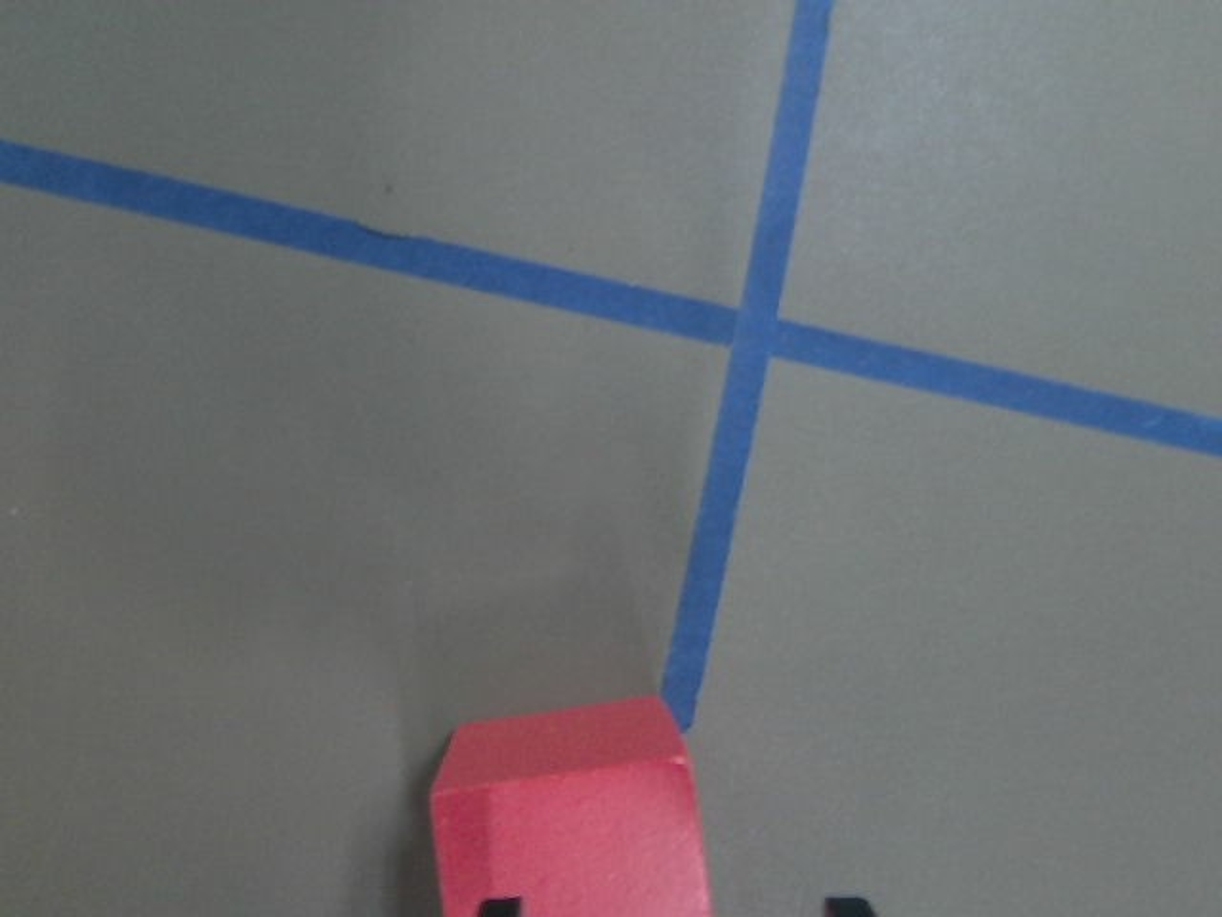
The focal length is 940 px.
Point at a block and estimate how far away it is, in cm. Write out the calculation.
Position in the image: (566, 812)
Opposite edges: (433, 836), (697, 804)
Size in the image = sqrt((697 - 433)^2 + (836 - 804)^2) = 266 px
Physical size: about 5.5 cm
Distance = focal length * physical size / size in the image = 940 * 5.5 / 266 = 19.4 cm
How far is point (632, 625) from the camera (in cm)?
24.7
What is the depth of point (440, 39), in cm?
24.6
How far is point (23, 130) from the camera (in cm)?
23.3
